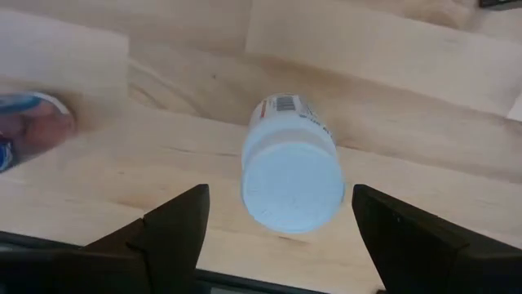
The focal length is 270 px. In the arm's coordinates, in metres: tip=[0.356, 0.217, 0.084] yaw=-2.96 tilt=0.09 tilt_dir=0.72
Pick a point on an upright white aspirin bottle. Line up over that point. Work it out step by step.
Upright white aspirin bottle: pixel (292, 171)
Spot straight below the gripper: (283, 192)
Offset right in the picture ~ 0.003 m
Offset up in the picture ~ 0.010 m
Picture right, in the arm's axes = (cos(yaw), sin(yaw)) = (cos(-2.96), sin(-2.96)) = (-0.984, -0.181)
Picture up, in the arm's axes = (-sin(yaw), cos(yaw)) = (0.181, -0.984)
Move = offset right * picture right + offset up * picture up = 0.003 * (-0.984, -0.181) + 0.010 * (0.181, -0.984) = (-0.001, -0.010) m
Target = tip + move = (0.356, 0.217) + (-0.001, -0.010) = (0.355, 0.207) m
Distance to move = sqrt((-0.001)**2 + (-0.010)**2) = 0.010 m
Lined up already (within 0.02 m)? 0.010 < 0.02, so yes
